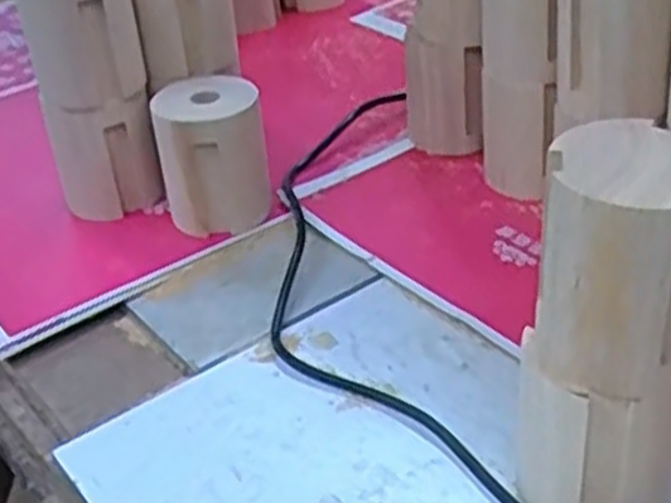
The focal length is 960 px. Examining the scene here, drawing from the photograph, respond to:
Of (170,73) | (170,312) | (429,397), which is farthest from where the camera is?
(170,73)

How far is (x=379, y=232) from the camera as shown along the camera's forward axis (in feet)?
2.425

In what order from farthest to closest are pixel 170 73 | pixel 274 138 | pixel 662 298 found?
pixel 274 138 → pixel 170 73 → pixel 662 298

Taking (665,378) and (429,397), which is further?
(429,397)

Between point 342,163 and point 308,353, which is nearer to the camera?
point 308,353

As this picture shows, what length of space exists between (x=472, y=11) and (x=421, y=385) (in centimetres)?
31.1

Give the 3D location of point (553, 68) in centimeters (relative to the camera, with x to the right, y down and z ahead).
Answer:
(15.7, -13.2, 68.3)

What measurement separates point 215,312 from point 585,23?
313 mm

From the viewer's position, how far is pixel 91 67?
726 millimetres

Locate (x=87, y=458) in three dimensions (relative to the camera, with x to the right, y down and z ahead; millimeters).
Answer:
(-144, 120, 562)

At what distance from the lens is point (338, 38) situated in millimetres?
1066

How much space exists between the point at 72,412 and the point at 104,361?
48 millimetres

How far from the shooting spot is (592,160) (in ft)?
1.339

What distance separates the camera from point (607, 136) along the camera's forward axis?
0.427 meters

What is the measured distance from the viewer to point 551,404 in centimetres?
44.7

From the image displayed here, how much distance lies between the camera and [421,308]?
0.659 m

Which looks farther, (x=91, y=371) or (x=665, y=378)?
(x=91, y=371)

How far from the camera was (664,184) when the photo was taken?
0.389 meters

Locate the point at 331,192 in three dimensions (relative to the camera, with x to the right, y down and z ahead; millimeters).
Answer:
(-4, -49, 791)

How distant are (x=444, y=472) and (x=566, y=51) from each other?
0.301m

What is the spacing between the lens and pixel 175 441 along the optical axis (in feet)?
1.850

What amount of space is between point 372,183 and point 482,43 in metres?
0.147

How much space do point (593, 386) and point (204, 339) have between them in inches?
11.39
